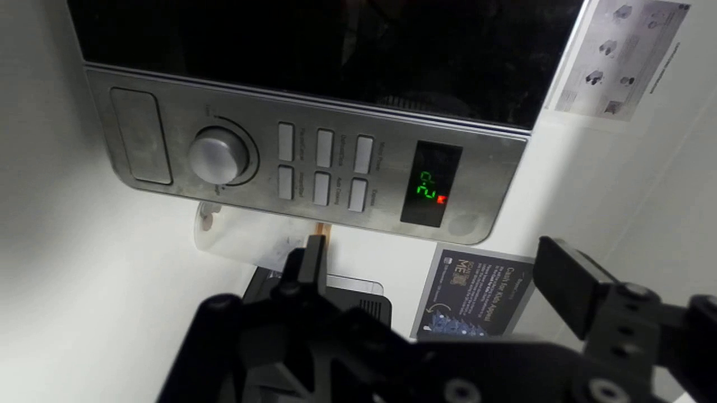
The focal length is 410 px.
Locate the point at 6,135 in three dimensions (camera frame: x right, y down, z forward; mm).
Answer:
(-173, -33, 201)

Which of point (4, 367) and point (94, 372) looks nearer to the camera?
point (4, 367)

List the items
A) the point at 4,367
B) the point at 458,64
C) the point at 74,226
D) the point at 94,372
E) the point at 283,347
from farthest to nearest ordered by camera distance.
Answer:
the point at 94,372, the point at 74,226, the point at 4,367, the point at 458,64, the point at 283,347

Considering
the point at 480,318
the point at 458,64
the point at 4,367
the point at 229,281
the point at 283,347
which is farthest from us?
the point at 480,318

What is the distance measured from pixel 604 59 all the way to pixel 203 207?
0.60 metres

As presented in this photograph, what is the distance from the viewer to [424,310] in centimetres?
102.4

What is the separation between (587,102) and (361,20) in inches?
23.56

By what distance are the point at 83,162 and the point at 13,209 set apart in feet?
0.17

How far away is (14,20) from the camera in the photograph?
7.68 inches

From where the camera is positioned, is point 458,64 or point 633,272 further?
point 633,272

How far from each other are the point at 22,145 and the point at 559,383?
0.26 metres

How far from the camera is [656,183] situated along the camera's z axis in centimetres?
70.8

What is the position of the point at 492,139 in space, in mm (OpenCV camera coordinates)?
(68, -33, 212)

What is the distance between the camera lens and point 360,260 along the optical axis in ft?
3.12

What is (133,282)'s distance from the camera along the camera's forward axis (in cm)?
33.1

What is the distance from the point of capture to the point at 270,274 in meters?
0.70

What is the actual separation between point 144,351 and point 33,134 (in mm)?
226

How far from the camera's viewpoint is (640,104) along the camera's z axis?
0.65 m

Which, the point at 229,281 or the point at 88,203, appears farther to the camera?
the point at 229,281

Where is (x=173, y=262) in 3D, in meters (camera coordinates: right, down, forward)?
(-0.178, 0.057, 0.391)

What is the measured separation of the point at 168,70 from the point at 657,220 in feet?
2.54

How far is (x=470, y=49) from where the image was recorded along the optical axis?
0.19m

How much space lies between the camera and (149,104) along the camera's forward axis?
0.744 feet
